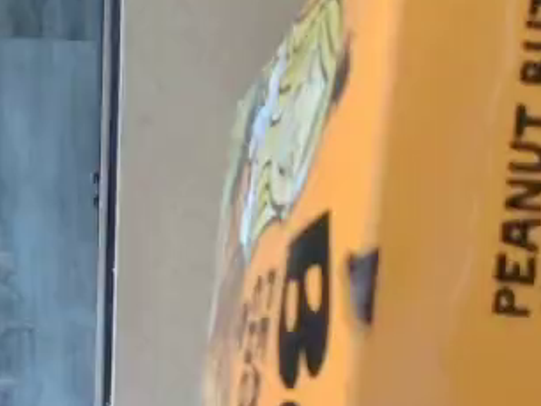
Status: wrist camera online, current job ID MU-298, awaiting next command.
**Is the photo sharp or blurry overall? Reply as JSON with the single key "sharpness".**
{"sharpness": "blurry"}

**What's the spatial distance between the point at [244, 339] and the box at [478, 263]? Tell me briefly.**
Roughly 6.6 centimeters in a straight line.

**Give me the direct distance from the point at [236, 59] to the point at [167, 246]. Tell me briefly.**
That's roughly 4.9 centimeters.

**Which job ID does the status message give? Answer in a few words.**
MU-298

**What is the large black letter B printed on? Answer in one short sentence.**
The letter B is on the orange package.

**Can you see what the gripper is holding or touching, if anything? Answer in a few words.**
No, the gripper isn't visible.

